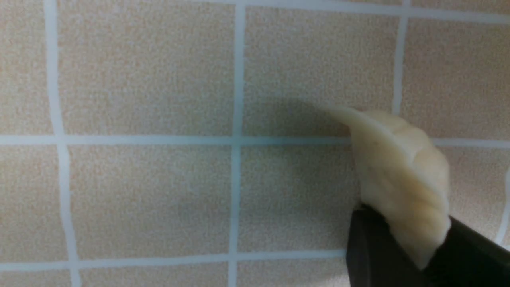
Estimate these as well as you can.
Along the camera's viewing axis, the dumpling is 10.5 centimeters out.
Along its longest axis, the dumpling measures 4.6 centimeters.
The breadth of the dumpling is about 2.8 centimeters.
